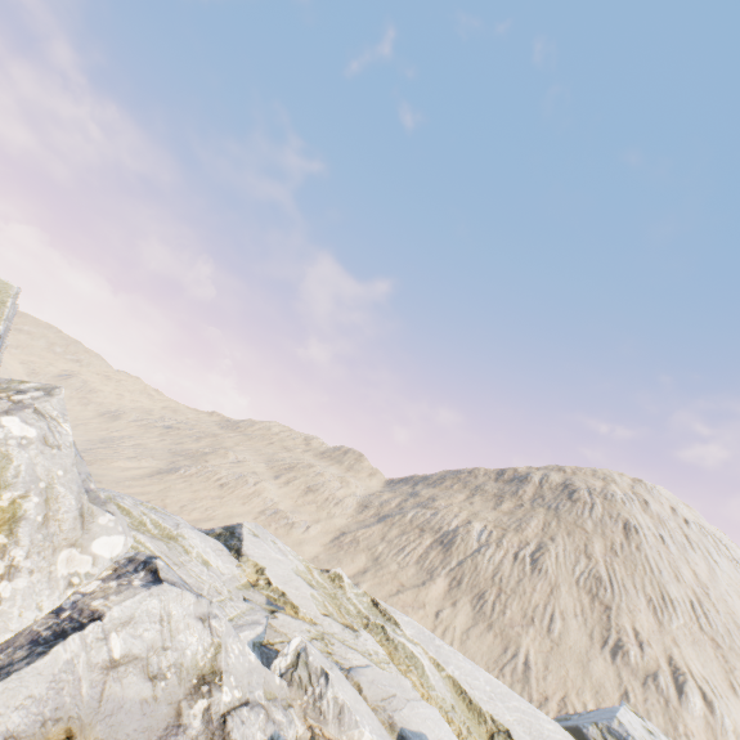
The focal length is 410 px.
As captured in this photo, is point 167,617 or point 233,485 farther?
point 233,485

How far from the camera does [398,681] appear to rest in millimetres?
14245

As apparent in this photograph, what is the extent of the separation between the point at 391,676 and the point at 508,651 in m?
40.1

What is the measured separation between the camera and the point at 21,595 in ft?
24.0

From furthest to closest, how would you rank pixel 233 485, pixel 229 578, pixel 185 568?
pixel 233 485 → pixel 229 578 → pixel 185 568

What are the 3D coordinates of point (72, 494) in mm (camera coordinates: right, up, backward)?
(-6718, -2855, -9278)

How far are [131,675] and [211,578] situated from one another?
8311 millimetres

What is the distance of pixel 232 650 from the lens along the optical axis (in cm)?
994

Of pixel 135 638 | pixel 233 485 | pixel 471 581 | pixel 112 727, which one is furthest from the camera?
pixel 233 485

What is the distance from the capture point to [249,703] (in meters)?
9.29

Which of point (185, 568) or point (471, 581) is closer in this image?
point (185, 568)

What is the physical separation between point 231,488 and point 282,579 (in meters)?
64.8

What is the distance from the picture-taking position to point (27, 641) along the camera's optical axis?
7624 mm

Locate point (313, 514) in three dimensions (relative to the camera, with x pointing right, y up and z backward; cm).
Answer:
(-1091, -2814, -7917)

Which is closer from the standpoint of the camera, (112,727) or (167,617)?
(112,727)

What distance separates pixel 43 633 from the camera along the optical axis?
25.7ft

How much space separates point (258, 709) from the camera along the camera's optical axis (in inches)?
368

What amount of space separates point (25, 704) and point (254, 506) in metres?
72.4

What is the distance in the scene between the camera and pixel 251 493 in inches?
3086

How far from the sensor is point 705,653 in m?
48.8

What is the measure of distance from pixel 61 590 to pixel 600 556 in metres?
73.6

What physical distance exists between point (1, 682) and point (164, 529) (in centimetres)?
1141

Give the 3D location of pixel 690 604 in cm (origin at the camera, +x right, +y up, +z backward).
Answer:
(4424, -3250, -5616)
